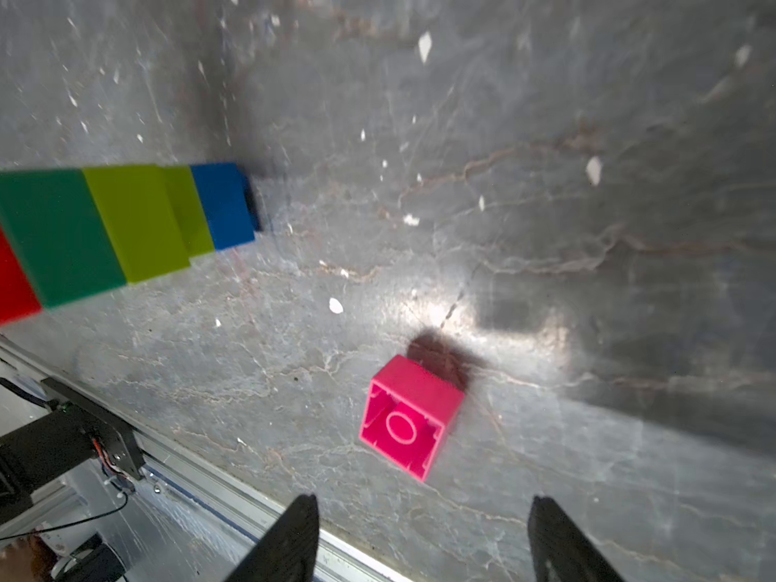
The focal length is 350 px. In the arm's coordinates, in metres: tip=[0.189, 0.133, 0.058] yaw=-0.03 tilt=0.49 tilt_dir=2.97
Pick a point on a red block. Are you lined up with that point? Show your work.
Red block: pixel (413, 403)
Where the gripper would land: (493, 402)
Gap right in the picture ≈ -0.023 m
Gap up in the picture ≈ 0.004 m
Picture right, in the arm's axes = (cos(yaw), sin(yaw)) = (cos(-0.03), sin(-0.03)) = (1.000, -0.030)
Picture up, in the arm's axes = (-sin(yaw), cos(yaw)) = (0.030, 1.000)
Move = gap right × picture right + gap up × picture up = -0.023 × (1.000, -0.030) + 0.004 × (0.030, 1.000) = (-0.023, 0.005) m
Target = tip + move = (0.189, 0.133) + (-0.023, 0.005) = (0.166, 0.138) m
Distance to move = √((-0.023)² + 0.005²) = 0.024 m
Lined up (within 0.02 m)? 0.024 ≥ 0.02, so no
